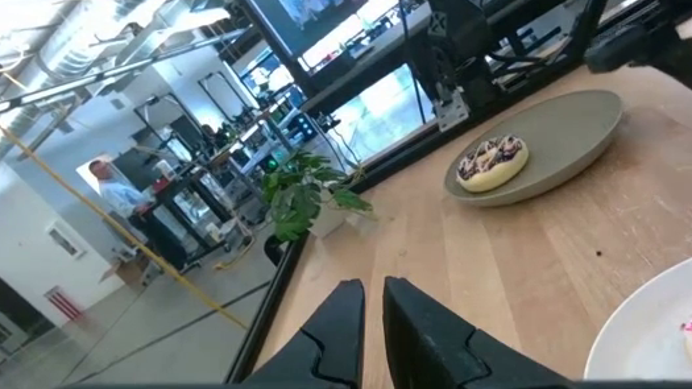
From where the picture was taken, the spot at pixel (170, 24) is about 162.2 inches away.
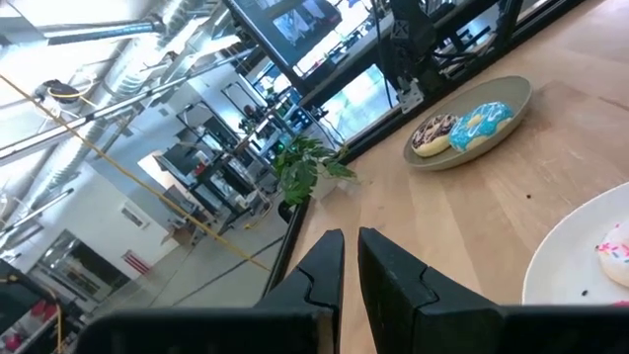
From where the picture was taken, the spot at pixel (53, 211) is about 151.8 inches away.
